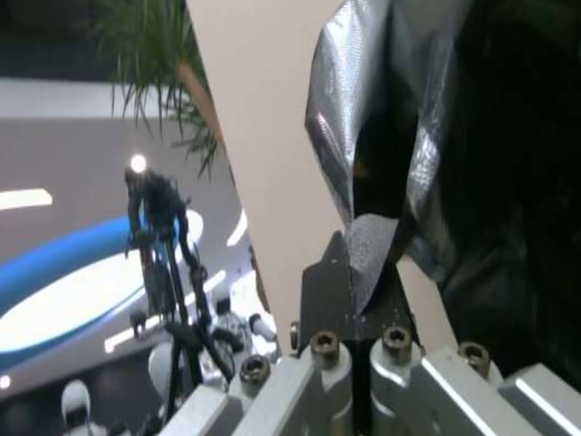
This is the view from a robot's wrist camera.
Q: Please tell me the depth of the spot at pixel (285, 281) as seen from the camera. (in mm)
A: 695 millimetres.
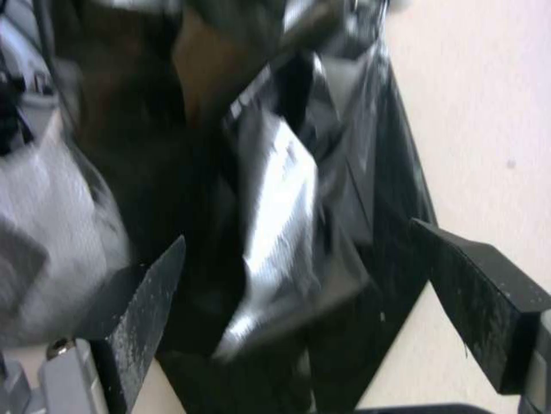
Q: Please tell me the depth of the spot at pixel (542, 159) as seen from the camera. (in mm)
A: 206 millimetres.
